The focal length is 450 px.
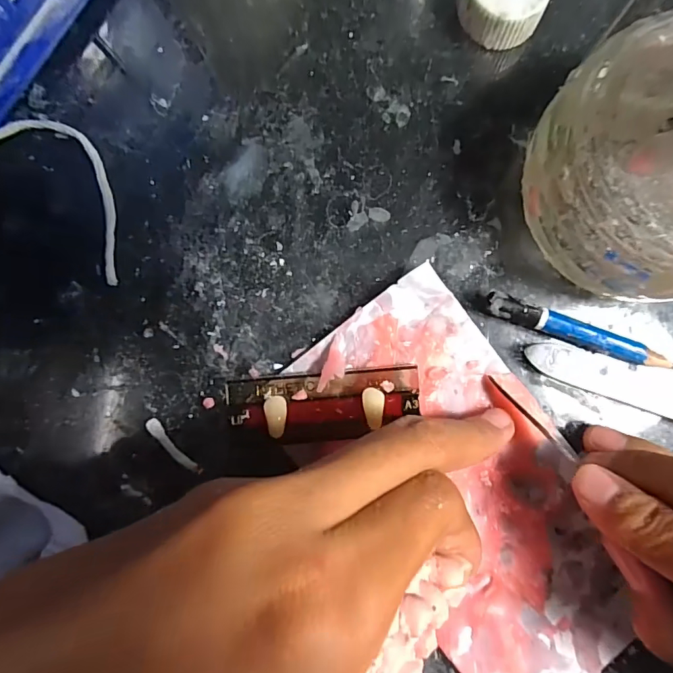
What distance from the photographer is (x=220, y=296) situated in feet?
0.513

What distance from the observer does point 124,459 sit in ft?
0.516

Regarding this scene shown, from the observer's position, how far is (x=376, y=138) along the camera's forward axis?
0.156 m

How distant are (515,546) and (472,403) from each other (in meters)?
0.051

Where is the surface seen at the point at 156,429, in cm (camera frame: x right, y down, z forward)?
(-5.7, 3.0, 15.6)

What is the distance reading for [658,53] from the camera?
102mm

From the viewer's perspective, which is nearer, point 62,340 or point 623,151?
point 623,151

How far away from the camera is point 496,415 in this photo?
141 millimetres

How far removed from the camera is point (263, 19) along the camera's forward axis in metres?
0.160

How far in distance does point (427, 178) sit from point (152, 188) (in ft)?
0.300

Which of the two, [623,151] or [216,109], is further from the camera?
[216,109]

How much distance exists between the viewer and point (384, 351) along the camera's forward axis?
0.488 ft

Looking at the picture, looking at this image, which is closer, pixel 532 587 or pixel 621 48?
pixel 621 48

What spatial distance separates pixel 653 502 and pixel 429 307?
0.274 feet

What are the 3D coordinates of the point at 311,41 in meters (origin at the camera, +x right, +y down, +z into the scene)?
(-0.007, -0.101, 0.157)

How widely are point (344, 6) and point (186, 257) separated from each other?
0.101 m

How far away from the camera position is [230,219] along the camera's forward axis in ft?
0.517

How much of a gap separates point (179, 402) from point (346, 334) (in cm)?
6.0

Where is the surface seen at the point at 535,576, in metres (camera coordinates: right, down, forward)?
(0.068, 0.081, 0.145)

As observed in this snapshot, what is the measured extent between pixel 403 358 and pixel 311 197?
0.063 metres

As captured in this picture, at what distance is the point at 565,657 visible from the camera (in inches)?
5.66
